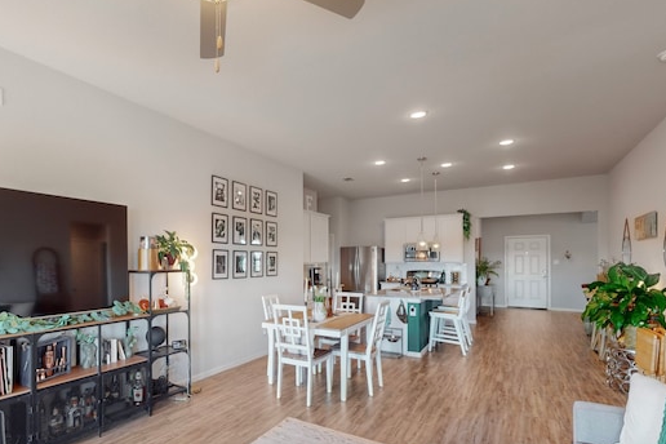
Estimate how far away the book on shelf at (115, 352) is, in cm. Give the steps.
Endpoints: (114, 338), (114, 363)
Actual span ≈ 21.8 cm
Span in the image = 363 - 338 = 25 px
Focal length ≈ 360 px
Distance = focal length * actual span / span in the image = 360 * 21.8 / 25 = 313.9 cm
